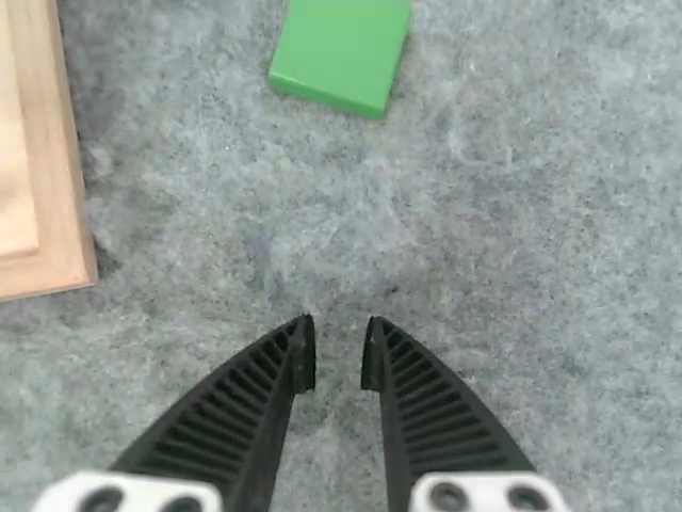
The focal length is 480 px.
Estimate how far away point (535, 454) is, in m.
0.152
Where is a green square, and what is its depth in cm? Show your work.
Position in the image: (341, 47)
Edges: (281, 28), (399, 62)
Size in the image = √((399 - 281)² + (62 - 28)²) = 123 px
Physical size ≈ 3.6 cm
Distance from the camera = focal length · physical size / size in the image = 480 · 3.6 / 123 = 14.0 cm
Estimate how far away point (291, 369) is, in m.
0.113
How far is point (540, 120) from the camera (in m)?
0.162
